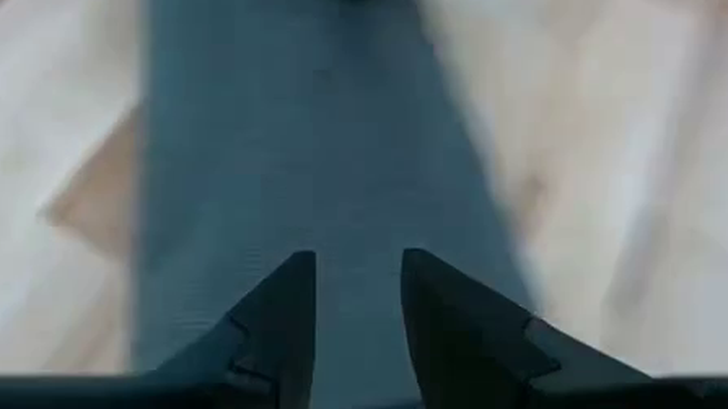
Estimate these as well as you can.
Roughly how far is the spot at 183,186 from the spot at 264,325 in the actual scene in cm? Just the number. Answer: 11.6
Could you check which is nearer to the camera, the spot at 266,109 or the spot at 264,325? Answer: spot at 264,325
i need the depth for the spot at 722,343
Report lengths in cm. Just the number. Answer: 19.3
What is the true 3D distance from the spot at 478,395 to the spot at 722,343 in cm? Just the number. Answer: 16.3
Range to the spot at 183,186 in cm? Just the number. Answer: 17.3
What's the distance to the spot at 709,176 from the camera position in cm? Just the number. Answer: 21.7
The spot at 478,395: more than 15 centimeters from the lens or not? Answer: no
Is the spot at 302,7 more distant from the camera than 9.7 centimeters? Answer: yes
